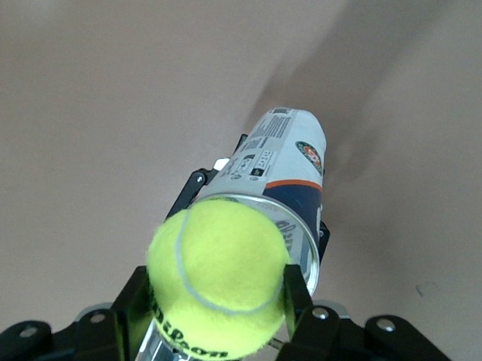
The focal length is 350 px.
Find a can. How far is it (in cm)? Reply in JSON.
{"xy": [273, 173], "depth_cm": 19.7}
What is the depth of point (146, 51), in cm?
40.9
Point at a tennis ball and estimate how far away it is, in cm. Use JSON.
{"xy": [217, 257], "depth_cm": 13.9}
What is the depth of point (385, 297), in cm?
45.7
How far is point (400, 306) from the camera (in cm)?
45.7
